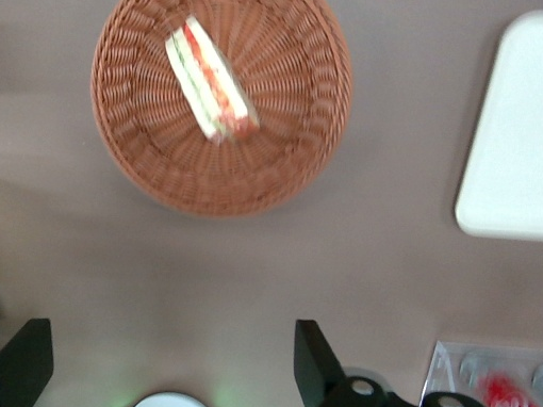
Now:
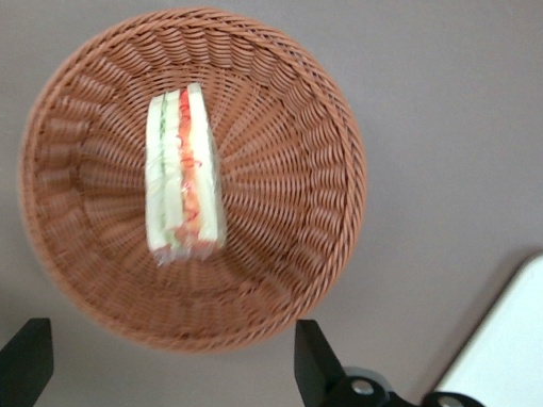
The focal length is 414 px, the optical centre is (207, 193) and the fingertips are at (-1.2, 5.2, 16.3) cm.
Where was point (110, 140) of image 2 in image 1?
[149, 86]
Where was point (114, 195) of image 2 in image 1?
[169, 124]
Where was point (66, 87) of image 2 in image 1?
[106, 62]
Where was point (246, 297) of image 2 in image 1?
[292, 155]
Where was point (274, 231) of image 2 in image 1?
[292, 100]
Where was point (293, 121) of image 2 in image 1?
[273, 12]
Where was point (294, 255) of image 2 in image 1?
[314, 110]
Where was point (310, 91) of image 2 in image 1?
out of view
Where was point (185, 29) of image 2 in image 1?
out of view
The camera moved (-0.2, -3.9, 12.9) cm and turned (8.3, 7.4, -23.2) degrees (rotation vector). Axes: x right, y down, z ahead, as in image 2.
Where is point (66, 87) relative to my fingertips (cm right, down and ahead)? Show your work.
In image 1: (106, 62)
Lens distortion: small
Corrected for the turn = (106, 62) rotated by (-8.3, -7.4, 23.2) degrees = (103, 82)
Parallax in x = 103 - 66 = 37 px
Pixels from centre = 103 - 207 = -104 px
Depth = (focal length · move right - pixels from centre · move ahead) / parallax = (414 · (-0.2) - (-104) · 12.9) / 37 = (-82.8 - (-1341.6)) / 37 = 1258.8 / 37 = 34.0 cm
Right of the camera = (x - centre x) · depth / focal length = (66 - 207) · 34.0 / 414 = -11.6 cm
Down from the camera = (y - centre y) · depth / focal length = (87 - 193) · 34.0 / 414 = -8.7 cm
From the fingertips = (right, down, depth) - fingertips = (-11.6, -8.7, 34.0) - (-1.2, 5.2, 16.3) = (-10.4, -13.9, 17.7) cm
Between the fingers? no
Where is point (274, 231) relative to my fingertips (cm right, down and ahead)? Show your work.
In image 1: (292, 100)
Lens distortion: small
Corrected for the turn = (292, 100) rotated by (-8.3, -7.4, 23.2) degrees = (255, 190)
Parallax in y = 190 - 231 = -41 px
Pixels from centre = 190 - 193 = -3 px
Depth = (focal length · move down - pixels from centre · move ahead) / parallax = (414 · (-3.9) - (-3) · 12.9) / (-41) = (-1614.6 - (-38.7)) / (-41) = -1575.9 / (-41) = 38.4 cm
Right of the camera = (x - centre x) · depth / focal length = (274 - 207) · 38.4 / 414 = 6.2 cm
Down from the camera = (y - centre y) · depth / focal length = (231 - 193) · 38.4 / 414 = 3.5 cm
From the fingertips = (right, down, depth) - fingertips = (6.2, 3.5, 38.4) - (-1.2, 5.2, 16.3) = (7.4, -1.7, 22.1) cm
Between the fingers? no
